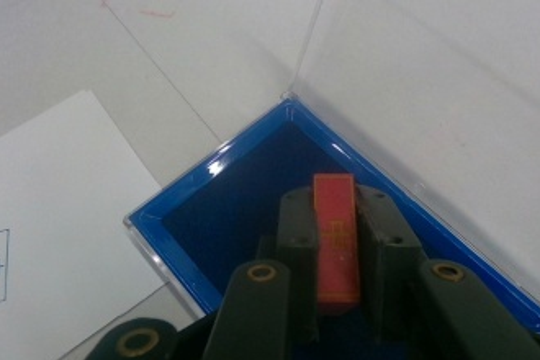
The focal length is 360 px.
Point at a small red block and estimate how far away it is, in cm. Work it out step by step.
Location: (336, 246)
Endpoints: (333, 173), (339, 310)
Size in the image = √((339 - 333)² + (310 - 173)²) = 137 px
Physical size ≈ 3.7 cm
Depth = focal length × physical size / size in the image = 360 × 3.7 / 137 = 9.7 cm
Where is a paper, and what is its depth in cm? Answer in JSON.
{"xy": [43, 221], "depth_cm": 14.7}
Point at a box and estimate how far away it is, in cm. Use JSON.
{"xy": [225, 203], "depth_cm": 13.4}
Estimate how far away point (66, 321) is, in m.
0.131
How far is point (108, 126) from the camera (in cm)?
16.6
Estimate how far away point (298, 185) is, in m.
0.139
